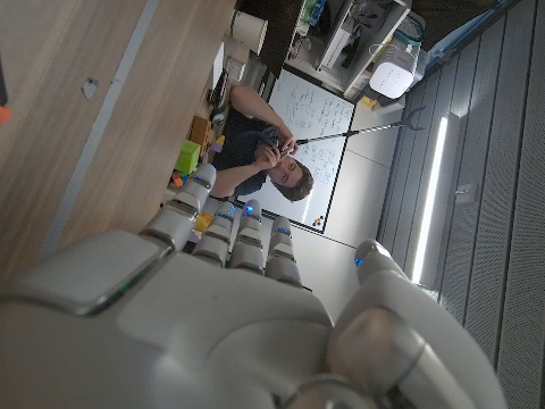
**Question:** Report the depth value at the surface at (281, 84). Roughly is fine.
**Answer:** Approx. 2.22 meters.

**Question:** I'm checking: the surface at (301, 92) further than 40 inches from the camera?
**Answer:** Yes.

